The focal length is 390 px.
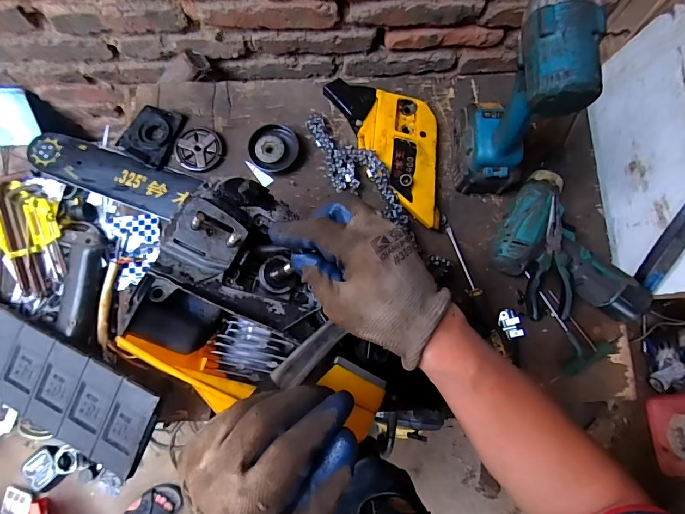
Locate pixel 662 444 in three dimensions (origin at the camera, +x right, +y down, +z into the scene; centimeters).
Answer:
(100.3, 58.8, 121.8)

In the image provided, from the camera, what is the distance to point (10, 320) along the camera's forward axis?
0.487m

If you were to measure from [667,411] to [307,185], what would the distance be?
4.573ft

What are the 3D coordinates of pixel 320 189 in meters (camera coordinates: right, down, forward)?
(-0.031, -0.097, 0.558)

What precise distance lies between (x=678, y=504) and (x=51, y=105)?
2.013 m

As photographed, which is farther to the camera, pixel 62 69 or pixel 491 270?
pixel 62 69

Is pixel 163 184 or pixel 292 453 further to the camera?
pixel 163 184

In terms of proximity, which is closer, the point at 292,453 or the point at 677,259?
the point at 292,453

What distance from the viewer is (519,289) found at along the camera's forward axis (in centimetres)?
52.6

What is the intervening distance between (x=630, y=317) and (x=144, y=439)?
600mm

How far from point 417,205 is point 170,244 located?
0.315 metres

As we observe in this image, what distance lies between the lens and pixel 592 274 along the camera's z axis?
1.589 feet

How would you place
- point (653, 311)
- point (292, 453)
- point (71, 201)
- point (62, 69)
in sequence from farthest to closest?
1. point (653, 311)
2. point (62, 69)
3. point (71, 201)
4. point (292, 453)

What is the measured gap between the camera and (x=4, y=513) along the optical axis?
121.6cm

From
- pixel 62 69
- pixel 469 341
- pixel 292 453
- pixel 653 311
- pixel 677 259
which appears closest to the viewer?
pixel 292 453

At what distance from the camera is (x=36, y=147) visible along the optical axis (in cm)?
54.9

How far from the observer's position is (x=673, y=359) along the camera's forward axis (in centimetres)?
123.7

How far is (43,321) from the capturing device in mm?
505

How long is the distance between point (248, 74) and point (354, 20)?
24.4 centimetres

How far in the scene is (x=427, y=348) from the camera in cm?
27.8

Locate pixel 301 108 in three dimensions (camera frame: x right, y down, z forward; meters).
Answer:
(-0.061, -0.222, 0.580)

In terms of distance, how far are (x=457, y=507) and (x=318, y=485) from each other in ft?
4.136

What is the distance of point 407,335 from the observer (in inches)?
10.73
